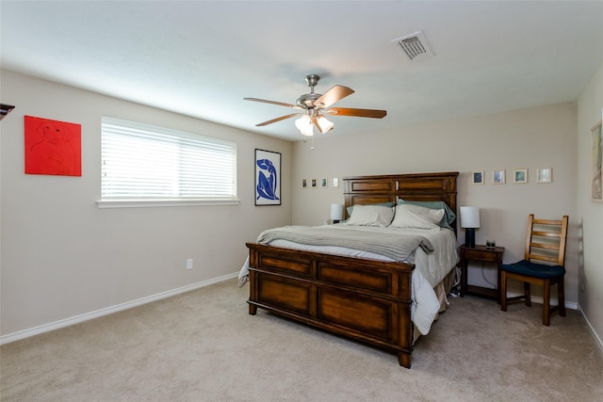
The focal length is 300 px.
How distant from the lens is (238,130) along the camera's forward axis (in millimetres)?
4570

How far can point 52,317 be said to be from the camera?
2.76 metres

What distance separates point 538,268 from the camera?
301cm

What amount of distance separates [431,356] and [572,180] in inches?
104

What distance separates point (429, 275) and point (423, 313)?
19.6 inches

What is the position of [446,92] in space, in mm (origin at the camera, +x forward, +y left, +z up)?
(3018, -1471, 1102)

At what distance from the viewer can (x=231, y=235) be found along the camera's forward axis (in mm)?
4488

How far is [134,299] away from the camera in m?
3.35

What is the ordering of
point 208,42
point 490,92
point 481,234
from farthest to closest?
point 481,234
point 490,92
point 208,42

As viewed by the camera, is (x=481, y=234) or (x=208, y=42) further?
(x=481, y=234)

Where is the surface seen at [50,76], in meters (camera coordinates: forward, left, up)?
(2.63, 2.23, 1.10)

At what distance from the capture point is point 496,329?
2.72 m

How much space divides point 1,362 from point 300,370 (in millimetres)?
2208

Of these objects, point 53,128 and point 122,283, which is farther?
point 122,283

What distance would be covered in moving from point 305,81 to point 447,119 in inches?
91.8

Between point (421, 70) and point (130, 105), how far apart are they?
3040 millimetres

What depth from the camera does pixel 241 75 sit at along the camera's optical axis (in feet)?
8.52

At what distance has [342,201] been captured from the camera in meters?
5.00

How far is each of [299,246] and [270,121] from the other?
125 cm

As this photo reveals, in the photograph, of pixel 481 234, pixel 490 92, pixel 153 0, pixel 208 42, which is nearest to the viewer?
pixel 153 0

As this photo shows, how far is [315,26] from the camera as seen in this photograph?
1862mm

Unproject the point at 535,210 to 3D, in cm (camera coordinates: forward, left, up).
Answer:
(348, -275, -11)

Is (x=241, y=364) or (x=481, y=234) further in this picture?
(x=481, y=234)
